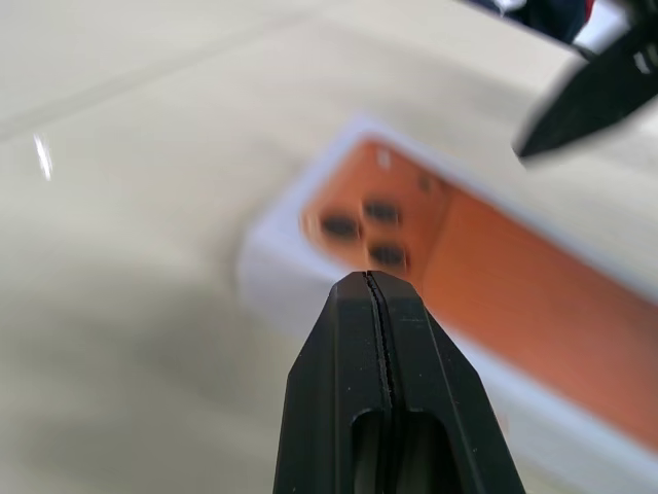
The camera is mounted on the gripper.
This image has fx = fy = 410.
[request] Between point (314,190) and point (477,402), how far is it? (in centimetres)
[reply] 9.0 cm
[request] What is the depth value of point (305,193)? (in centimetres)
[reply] 13.4 cm
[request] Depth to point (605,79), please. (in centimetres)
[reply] 15.9 cm
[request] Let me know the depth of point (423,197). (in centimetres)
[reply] 14.5 cm
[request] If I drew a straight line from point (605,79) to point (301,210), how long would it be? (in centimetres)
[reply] 13.4 cm
